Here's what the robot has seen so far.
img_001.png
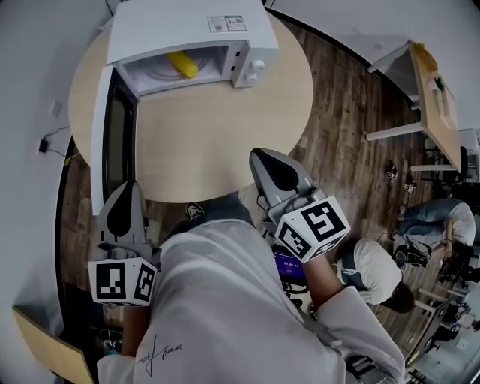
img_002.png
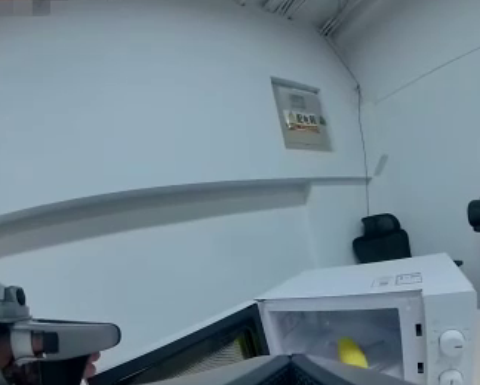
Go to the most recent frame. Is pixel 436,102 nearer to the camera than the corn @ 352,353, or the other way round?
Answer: the corn @ 352,353
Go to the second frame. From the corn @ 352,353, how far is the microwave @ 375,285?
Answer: 17.9 centimeters
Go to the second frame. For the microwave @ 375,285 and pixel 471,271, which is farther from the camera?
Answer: pixel 471,271
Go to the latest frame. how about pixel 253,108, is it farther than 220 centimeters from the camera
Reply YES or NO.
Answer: NO
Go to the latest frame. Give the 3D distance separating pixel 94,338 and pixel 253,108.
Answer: 142.4 centimeters
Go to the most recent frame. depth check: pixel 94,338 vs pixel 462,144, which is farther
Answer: pixel 462,144
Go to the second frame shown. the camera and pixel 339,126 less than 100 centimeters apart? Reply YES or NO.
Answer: NO
